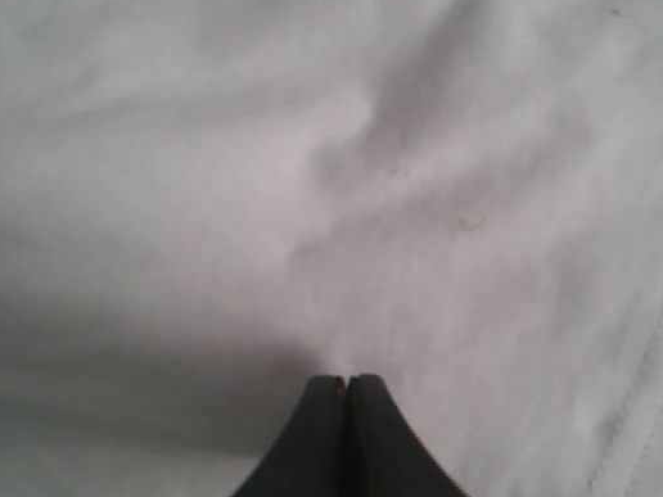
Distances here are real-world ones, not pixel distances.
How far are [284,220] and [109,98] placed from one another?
0.143ft

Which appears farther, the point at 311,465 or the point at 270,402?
the point at 270,402

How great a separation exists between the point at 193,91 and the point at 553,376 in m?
0.100

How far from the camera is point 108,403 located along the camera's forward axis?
0.439 feet

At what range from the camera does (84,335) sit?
13.2 centimetres

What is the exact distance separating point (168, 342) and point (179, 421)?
0.056ft

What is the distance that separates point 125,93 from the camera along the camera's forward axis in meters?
0.132

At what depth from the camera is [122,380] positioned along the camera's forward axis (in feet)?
0.436

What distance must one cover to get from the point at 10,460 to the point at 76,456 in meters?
0.013

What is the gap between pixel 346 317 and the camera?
0.138 m

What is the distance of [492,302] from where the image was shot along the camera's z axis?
0.464 feet

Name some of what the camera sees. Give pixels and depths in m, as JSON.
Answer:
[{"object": "T-shirt", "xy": [449, 157], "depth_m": 0.136}, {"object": "stitched hem", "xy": [661, 337], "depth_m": 0.142}]

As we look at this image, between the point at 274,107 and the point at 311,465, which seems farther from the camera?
the point at 274,107

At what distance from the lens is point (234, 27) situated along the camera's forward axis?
131 mm

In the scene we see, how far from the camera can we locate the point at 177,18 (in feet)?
0.428

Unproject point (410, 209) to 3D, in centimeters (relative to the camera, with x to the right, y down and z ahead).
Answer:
(1.7, -0.8, 13.7)

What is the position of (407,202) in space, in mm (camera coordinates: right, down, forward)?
(17, -10, 137)
